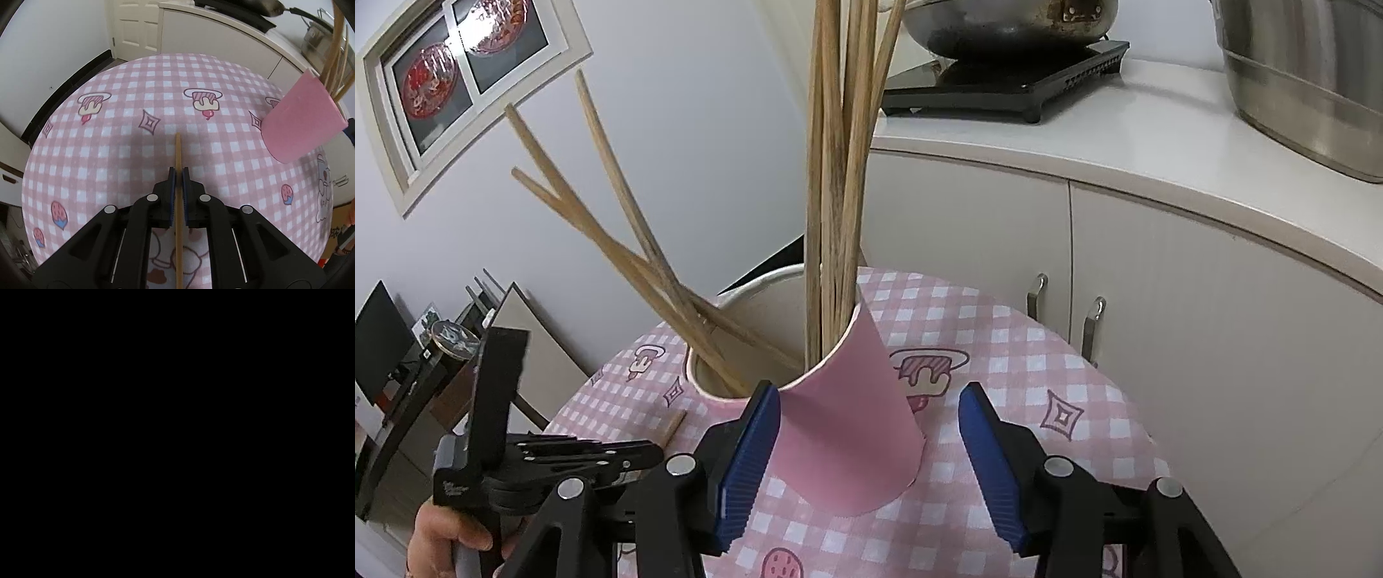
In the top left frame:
Query: Range to the pink checked tablecloth at column 111, row 145?
Result: 13.0cm
Query: what depth is the door at column 135, row 26 at
Result: 85.0cm
Query: The surface at column 152, row 124 is how far from the camera?
Result: 14.7cm
Query: What's the additional depth of the single wooden chopstick at column 178, row 151 compared with the surface at column 167, row 227?
Result: 6.6cm
